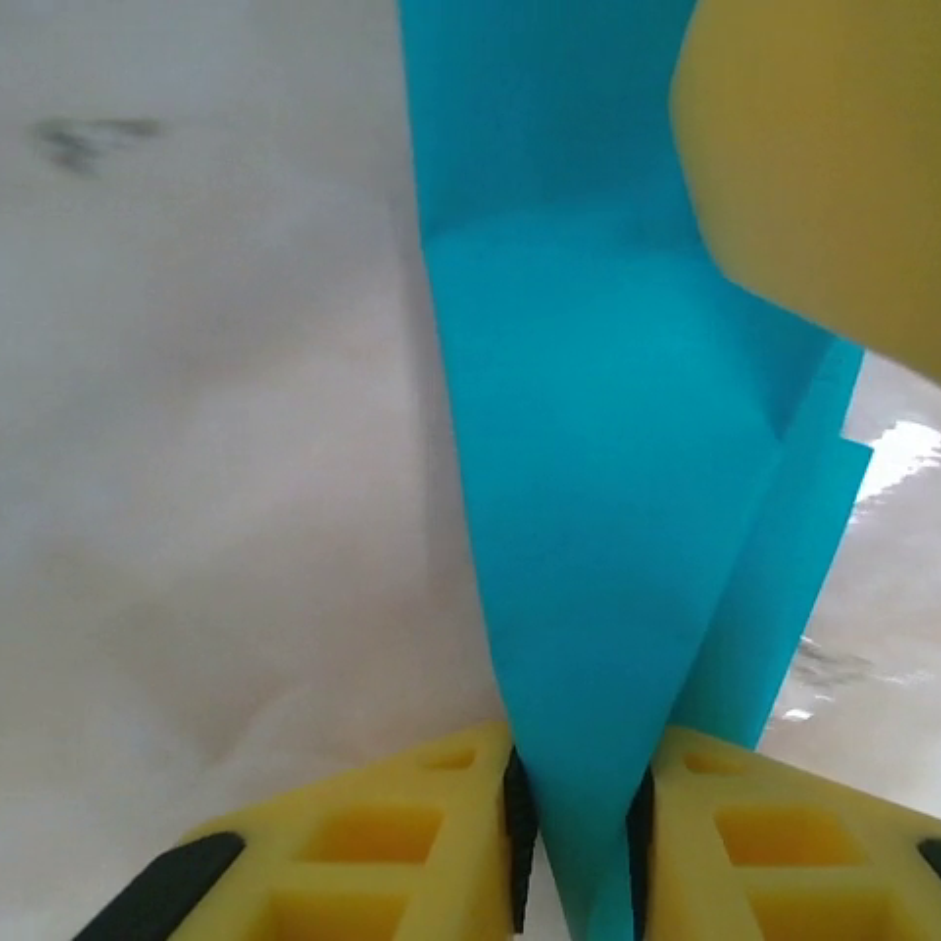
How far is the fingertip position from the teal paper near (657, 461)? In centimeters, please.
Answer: Close to 3.9 centimeters.
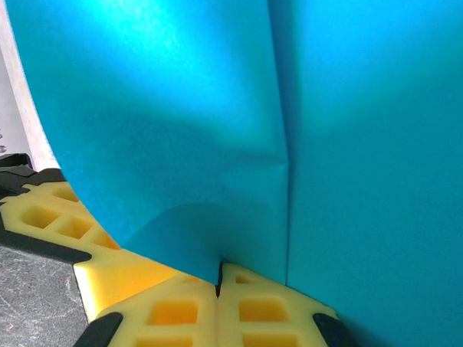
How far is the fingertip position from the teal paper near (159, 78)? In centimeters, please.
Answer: Close to 6.3 centimeters.
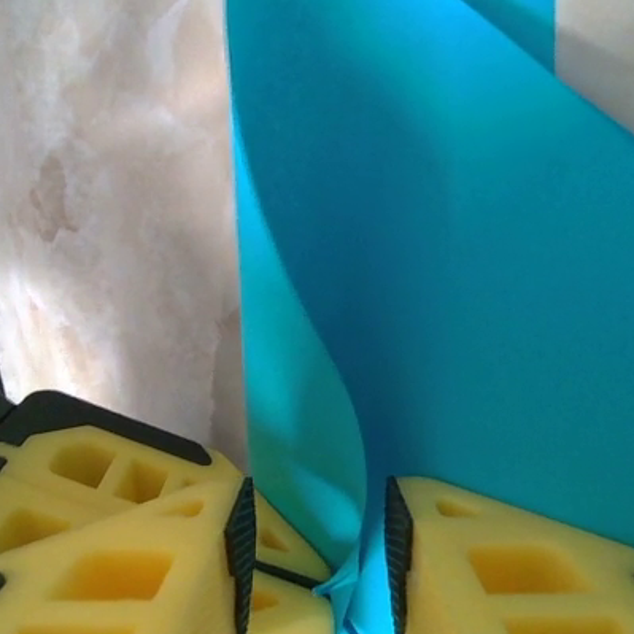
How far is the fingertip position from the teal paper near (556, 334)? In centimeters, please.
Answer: Close to 4.4 centimeters.
